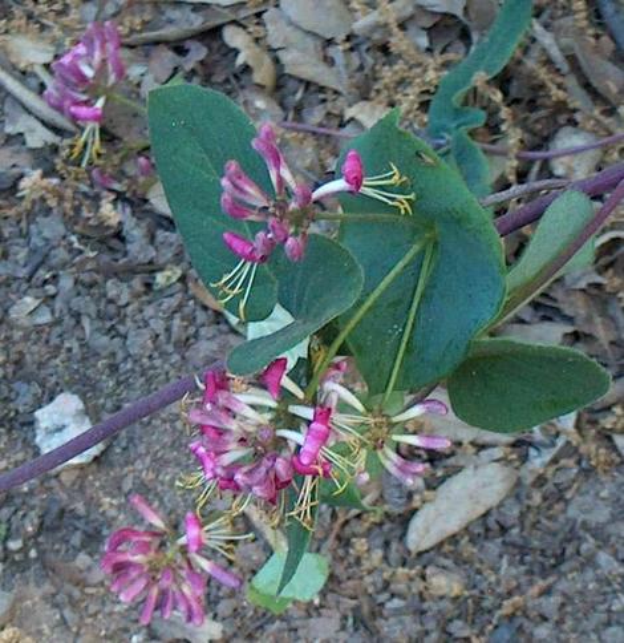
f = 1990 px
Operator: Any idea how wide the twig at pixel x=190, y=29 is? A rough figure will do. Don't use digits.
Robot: four millimetres
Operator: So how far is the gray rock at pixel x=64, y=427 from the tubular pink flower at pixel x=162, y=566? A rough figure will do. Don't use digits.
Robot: one hundred fifty-four millimetres
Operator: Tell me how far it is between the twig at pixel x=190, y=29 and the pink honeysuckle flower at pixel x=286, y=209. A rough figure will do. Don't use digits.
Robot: two hundred ninety-five millimetres
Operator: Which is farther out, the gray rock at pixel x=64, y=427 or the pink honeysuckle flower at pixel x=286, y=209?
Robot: the gray rock
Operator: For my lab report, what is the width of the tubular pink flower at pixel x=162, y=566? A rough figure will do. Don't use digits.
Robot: forty-four millimetres
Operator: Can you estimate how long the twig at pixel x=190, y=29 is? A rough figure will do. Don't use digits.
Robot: sixty-three millimetres
